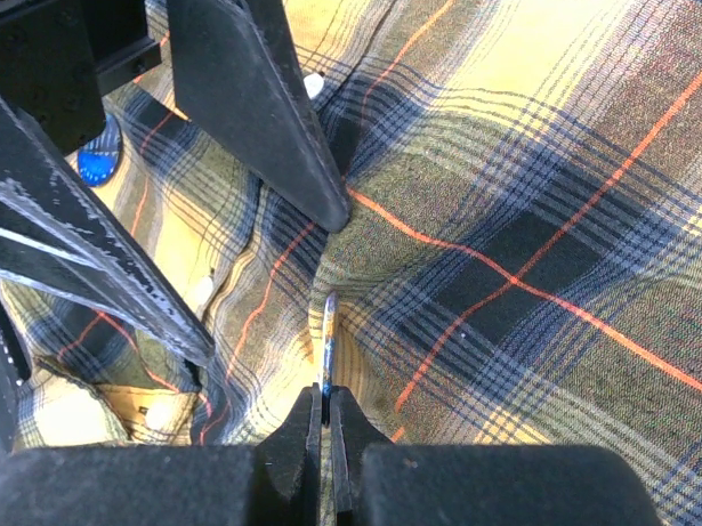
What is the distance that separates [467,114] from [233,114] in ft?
0.241

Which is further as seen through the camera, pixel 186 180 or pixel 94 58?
pixel 186 180

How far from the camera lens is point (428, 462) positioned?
33mm

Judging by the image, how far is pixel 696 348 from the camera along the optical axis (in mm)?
126

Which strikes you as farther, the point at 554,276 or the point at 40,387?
the point at 40,387

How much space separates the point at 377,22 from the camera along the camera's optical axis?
20.0 cm

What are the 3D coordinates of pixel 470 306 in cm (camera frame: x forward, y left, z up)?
(15.7, -3.8, -1.4)

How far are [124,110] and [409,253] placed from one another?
0.596 ft

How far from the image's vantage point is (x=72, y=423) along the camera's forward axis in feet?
0.791

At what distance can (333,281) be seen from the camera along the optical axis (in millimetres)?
166

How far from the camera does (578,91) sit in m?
0.143

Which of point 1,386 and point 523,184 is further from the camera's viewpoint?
point 1,386

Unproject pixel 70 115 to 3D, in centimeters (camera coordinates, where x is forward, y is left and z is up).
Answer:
(14.6, 8.4, 4.4)

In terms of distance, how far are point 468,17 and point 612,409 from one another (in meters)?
0.134

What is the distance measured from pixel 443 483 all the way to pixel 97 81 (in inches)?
6.15

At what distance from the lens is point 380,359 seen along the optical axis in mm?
165

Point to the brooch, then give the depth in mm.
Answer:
(329, 333), 159 mm

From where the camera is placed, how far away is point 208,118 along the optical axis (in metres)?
0.167
